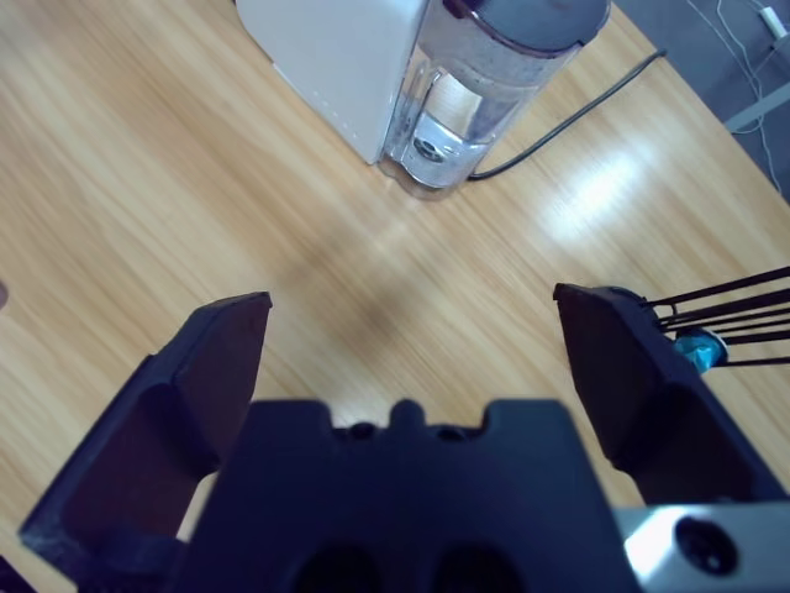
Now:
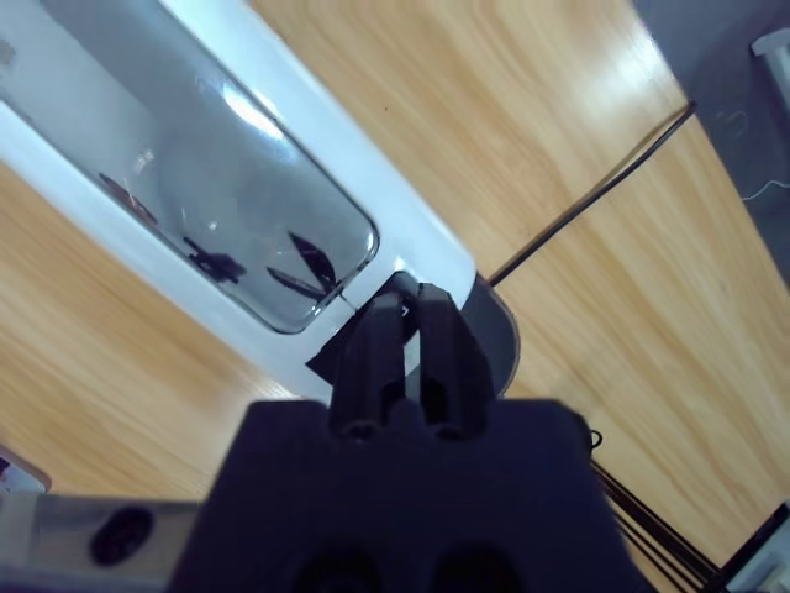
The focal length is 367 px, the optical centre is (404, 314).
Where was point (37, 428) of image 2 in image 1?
[20, 223]
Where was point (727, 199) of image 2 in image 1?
[713, 124]
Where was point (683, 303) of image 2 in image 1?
[707, 204]
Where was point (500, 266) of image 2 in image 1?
[535, 138]
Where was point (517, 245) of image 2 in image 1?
[549, 124]
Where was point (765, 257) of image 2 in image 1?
[762, 178]
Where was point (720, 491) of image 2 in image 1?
out of view
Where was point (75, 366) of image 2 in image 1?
[96, 159]
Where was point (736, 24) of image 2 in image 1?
hidden
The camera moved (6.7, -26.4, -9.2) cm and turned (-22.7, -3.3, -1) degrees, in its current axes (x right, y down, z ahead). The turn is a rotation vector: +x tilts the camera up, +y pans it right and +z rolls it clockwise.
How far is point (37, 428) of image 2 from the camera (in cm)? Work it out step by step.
Same point in image 1: (20, 223)
Lens distortion: too large to triangulate
Depth ≈ 31.3 cm
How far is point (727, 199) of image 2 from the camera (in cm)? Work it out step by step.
Same point in image 1: (713, 124)
Lens distortion: small
Without the rotation = (713, 124) rotated by (22.7, 3.3, 1) degrees = (894, -141)
Shift in y = -141 - 199 = -340 px
Pixels from centre = -141 - 314 = -455 px
Depth = (focal length × move down - pixels from centre × move ahead) / shift = (367 × (-26.4) - (-455) × (-9.2)) / (-340) = (-9688.8 - 4186) / (-340) = -13874.8 / (-340) = 40.8 cm
